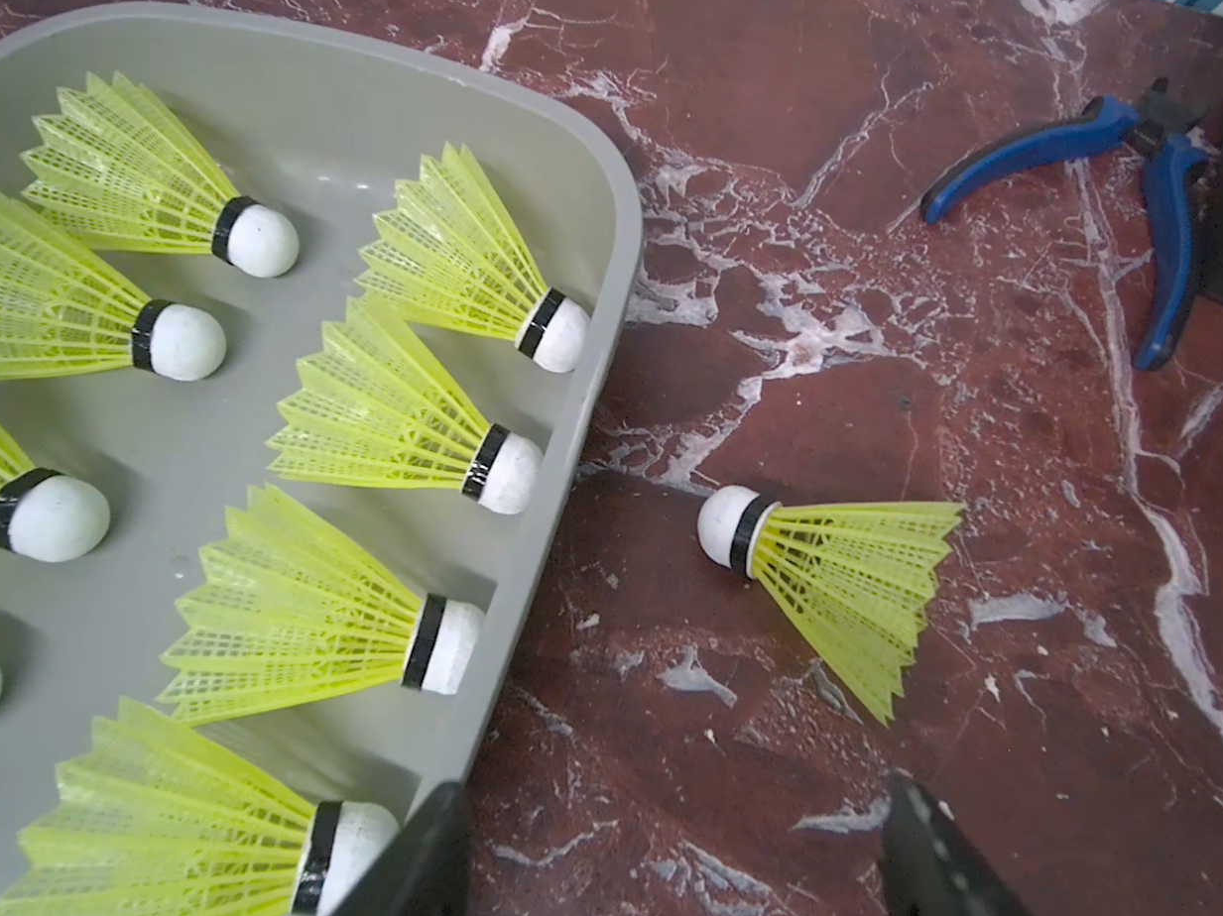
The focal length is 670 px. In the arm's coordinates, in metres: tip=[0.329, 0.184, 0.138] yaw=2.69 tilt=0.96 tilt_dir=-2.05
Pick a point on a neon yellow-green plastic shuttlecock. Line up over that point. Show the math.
Neon yellow-green plastic shuttlecock: pixel (177, 849)
Where the gripper would land: (660, 817)
Offset right in the image ≈ -0.116 m
Offset up in the image ≈ -0.008 m
Image right, in the arm's axes = (cos(yaw), sin(yaw)) = (cos(2.69), sin(2.69)) = (-0.900, 0.436)
Image up, in the arm's axes = (-sin(yaw), cos(yaw)) = (-0.436, -0.900)
Move = offset right × image right + offset up × image up = -0.116 × (-0.900, 0.436) + (-0.008) × (-0.436, -0.900) = (0.108, -0.043) m
New position = tip + move = (0.329, 0.184) + (0.108, -0.043) = (0.437, 0.141) m
Length of the move = √(0.108² + (-0.043)²) = 0.116 m
Lined up already (within 0.02 m)? 0.116 ≥ 0.02, so no
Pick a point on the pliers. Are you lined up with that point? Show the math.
Pliers: pixel (1149, 126)
Where the gripper would land: (660, 817)
Offset right in the image ≈ 0.220 m
Offset up in the image ≈ 0.263 m
Image right, in the arm's axes = (cos(yaw), sin(yaw)) = (cos(2.69), sin(2.69)) = (-0.900, 0.436)
Image up, in the arm's axes = (-sin(yaw), cos(yaw)) = (-0.436, -0.900)
Move = offset right × image right + offset up × image up = 0.220 × (-0.900, 0.436) + 0.263 × (-0.436, -0.900) = (-0.313, -0.141) m
New position = tip + move = (0.329, 0.184) + (-0.313, -0.141) = (0.016, 0.043) m
Length of the move = √((-0.313)² + (-0.141)²) = 0.343 m
Lined up (within 0.02 m)? 0.343 ≥ 0.02, so no
